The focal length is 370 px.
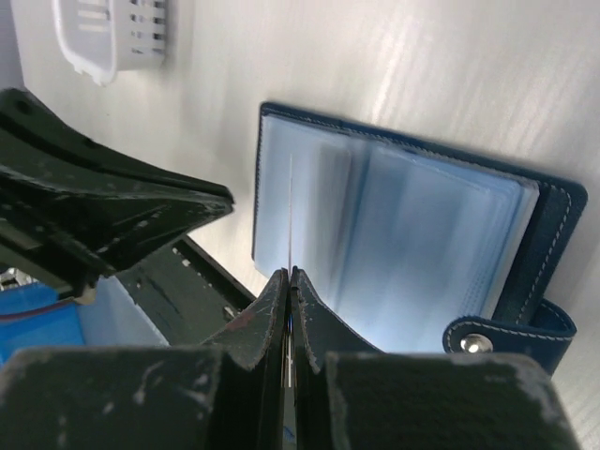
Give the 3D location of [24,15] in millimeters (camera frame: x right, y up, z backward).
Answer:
(-340, 263, -450)

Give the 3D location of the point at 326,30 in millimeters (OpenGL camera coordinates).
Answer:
(13, 92, -170)

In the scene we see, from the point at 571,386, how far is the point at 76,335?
2.282ft

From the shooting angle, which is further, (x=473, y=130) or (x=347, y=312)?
(x=347, y=312)

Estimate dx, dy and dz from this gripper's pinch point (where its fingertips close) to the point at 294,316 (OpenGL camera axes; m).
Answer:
(0.002, -0.003, 0.053)

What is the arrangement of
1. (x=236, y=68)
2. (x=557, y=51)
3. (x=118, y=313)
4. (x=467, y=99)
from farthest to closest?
(x=118, y=313) → (x=236, y=68) → (x=467, y=99) → (x=557, y=51)

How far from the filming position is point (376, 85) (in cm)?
16.0

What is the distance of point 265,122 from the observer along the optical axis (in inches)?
8.05

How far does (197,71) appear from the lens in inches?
9.61

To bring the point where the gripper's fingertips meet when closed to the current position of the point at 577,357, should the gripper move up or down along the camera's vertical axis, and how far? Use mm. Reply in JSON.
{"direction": "down", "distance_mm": 27}

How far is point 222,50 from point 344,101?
0.097m

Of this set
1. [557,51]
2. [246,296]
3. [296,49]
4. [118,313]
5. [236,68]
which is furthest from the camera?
[118,313]

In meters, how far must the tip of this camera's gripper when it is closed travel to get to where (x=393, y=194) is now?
0.056

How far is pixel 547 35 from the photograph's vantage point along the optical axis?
4.55 inches

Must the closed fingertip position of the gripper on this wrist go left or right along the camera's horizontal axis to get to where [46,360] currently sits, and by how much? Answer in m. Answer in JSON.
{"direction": "left", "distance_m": 0.019}

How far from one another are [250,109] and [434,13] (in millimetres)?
114

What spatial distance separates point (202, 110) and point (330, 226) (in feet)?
0.429

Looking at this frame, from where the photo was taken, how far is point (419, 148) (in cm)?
14.7

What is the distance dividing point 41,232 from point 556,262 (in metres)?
0.220

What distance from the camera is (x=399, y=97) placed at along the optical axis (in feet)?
0.504

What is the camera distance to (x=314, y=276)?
0.666 feet

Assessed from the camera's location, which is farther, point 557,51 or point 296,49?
point 296,49

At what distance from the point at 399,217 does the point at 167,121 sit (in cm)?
20.9

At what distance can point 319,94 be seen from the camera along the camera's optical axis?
0.596 feet

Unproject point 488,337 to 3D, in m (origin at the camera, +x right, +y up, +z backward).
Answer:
(0.061, -0.035, -0.118)

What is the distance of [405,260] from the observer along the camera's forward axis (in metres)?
0.160

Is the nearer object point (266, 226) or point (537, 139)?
point (537, 139)
